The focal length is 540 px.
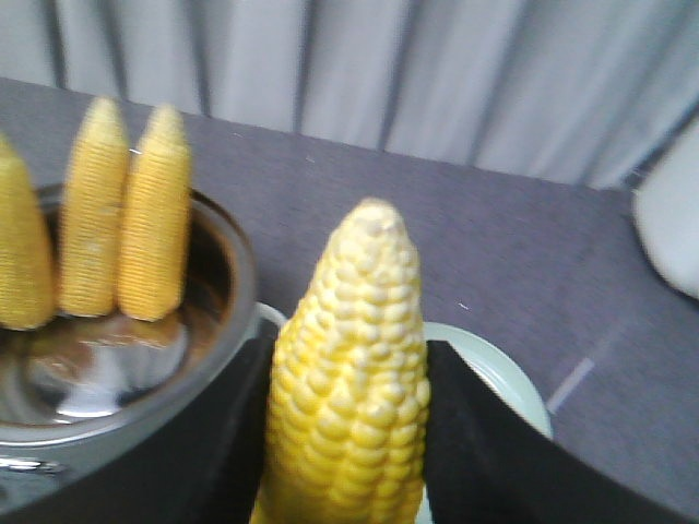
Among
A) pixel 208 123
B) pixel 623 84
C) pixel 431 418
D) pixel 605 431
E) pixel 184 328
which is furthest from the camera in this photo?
pixel 208 123

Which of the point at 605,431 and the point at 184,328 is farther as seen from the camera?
the point at 605,431

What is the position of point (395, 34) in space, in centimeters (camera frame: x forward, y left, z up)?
(63.8, -5.7, 24.9)

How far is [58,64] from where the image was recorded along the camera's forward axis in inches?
30.05

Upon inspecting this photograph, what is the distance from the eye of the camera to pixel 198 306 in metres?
0.479

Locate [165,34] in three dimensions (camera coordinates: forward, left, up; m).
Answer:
(0.703, 0.233, 0.273)

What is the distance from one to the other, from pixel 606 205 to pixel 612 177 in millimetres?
43

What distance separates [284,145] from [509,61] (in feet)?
1.012

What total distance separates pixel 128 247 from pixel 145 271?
0.076ft

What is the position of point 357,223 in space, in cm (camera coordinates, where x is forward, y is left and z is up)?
(10.8, -0.2, 0.5)

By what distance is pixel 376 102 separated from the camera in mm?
713

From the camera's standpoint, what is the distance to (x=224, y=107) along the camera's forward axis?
0.767 m

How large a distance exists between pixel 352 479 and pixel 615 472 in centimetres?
46.9

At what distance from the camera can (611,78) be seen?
64.4 centimetres

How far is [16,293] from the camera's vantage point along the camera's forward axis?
0.405 m

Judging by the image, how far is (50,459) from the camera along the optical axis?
326mm

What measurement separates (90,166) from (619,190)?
665mm

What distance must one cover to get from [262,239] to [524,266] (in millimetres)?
309

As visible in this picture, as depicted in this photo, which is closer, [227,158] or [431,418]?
[431,418]

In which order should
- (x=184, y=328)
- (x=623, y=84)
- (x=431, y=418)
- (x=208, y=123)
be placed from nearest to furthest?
(x=431, y=418), (x=184, y=328), (x=623, y=84), (x=208, y=123)

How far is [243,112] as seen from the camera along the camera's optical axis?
2.507 ft

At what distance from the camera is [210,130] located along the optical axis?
29.78 inches

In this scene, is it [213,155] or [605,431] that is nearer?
[605,431]
